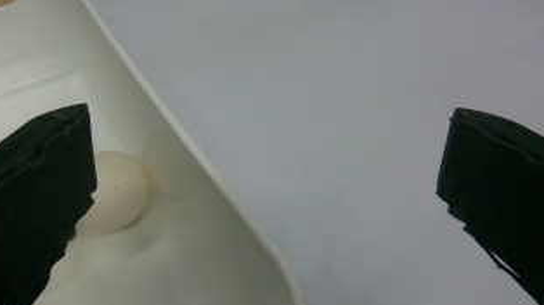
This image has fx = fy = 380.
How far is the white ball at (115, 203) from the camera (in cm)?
19.0
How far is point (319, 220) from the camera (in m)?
0.213
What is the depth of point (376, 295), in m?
0.187
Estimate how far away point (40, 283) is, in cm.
7.1
